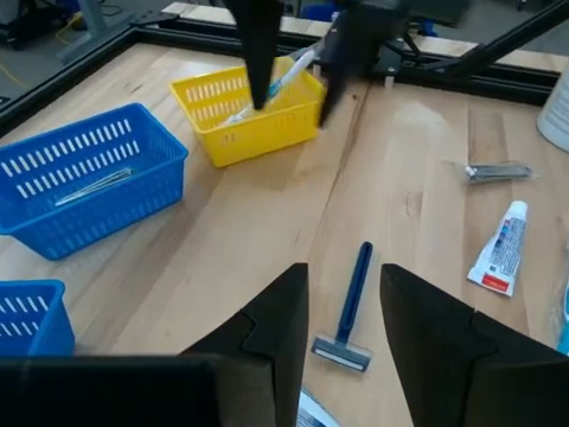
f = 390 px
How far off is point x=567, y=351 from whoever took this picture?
26.0 centimetres.
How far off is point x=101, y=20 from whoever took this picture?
263.0 centimetres.
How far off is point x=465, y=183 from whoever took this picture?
39.9 centimetres.
